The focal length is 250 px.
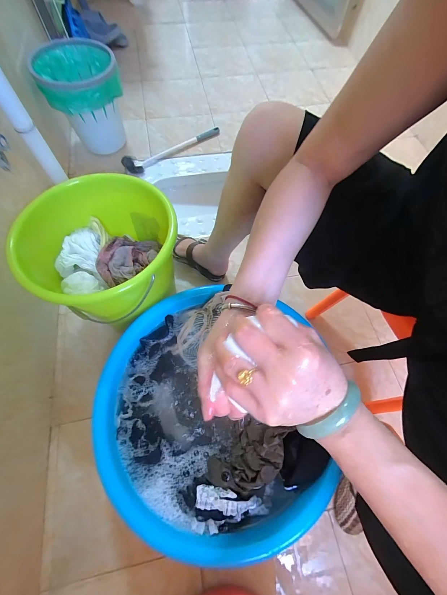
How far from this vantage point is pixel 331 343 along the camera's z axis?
72.3cm

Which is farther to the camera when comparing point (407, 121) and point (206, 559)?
point (206, 559)

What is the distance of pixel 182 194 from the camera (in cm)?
104.3

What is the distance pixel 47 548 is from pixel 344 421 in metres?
0.711

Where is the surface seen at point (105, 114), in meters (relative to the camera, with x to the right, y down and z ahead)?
(-0.410, -0.635, 0.852)

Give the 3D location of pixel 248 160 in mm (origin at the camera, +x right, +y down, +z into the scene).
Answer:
(42, -227, 407)

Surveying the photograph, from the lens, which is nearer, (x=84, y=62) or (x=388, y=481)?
(x=388, y=481)

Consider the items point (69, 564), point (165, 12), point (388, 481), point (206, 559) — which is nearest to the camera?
point (388, 481)

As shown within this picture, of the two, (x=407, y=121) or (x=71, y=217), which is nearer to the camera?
(x=407, y=121)

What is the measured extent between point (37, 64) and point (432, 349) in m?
1.296

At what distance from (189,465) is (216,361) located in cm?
36.9

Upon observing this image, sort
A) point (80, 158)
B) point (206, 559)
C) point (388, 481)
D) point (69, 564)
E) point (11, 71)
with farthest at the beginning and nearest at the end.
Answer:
1. point (80, 158)
2. point (11, 71)
3. point (69, 564)
4. point (206, 559)
5. point (388, 481)

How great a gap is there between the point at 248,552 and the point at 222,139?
4.267ft

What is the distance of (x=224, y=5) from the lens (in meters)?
1.552

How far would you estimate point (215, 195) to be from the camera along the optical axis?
1.066 meters

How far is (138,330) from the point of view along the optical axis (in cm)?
56.0

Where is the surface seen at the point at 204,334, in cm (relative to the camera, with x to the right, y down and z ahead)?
(-4.4, 8.4, 56.5)

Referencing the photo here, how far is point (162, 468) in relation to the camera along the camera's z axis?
0.466 m

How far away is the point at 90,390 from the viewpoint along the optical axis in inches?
25.24

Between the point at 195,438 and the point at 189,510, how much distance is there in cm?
11.1

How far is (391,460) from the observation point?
0.185m

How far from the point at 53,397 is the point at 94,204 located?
50.3cm

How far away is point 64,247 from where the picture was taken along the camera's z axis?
561mm
